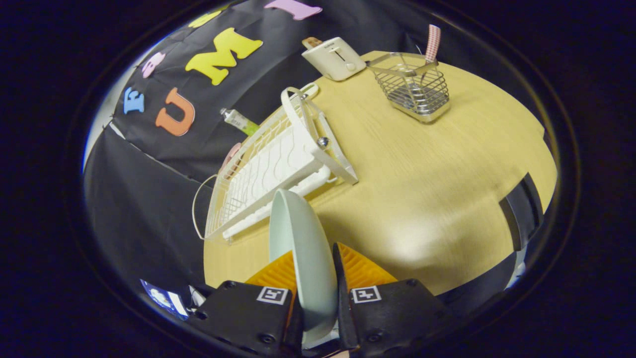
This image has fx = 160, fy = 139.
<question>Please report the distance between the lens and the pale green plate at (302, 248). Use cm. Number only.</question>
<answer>8.7</answer>
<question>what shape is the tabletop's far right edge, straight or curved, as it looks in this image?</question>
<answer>curved, from the fisheye view</answer>
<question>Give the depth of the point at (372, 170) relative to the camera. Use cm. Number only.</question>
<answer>20.3</answer>
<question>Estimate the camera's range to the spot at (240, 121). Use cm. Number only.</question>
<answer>49.5</answer>
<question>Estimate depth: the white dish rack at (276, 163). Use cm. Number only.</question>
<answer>36.1</answer>
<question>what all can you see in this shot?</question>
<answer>A light wood table with a white dish rack, a toaster, a wire basket and a bottle, plus a pale green dish in the gripper and colored letters on a black backdrop.</answer>
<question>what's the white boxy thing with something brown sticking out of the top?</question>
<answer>It's a toaster with what looks like bread in it.</answer>
